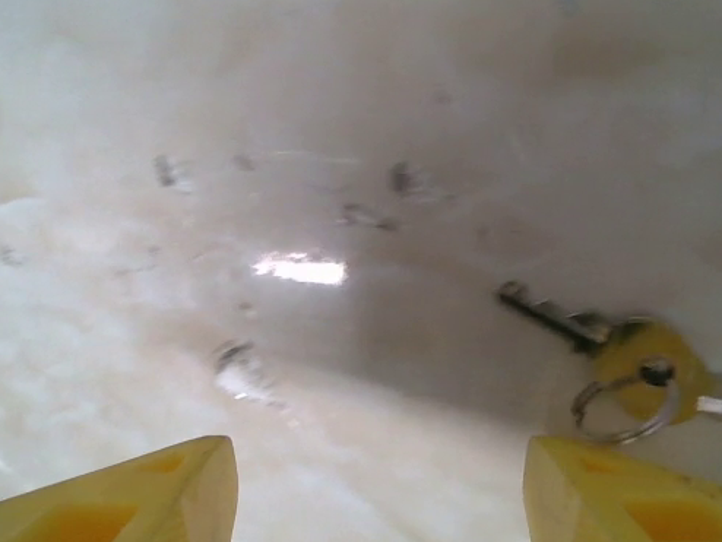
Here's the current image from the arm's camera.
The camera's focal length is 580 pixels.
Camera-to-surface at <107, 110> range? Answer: roughly 10.9cm
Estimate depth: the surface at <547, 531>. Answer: roughly 8.4cm
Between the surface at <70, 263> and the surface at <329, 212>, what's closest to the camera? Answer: the surface at <329, 212>
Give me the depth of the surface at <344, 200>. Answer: roughly 9.7cm
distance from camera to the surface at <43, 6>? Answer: roughly 10.6cm
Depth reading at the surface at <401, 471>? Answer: roughly 11.3cm
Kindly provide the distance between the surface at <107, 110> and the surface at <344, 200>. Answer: roughly 5.0cm
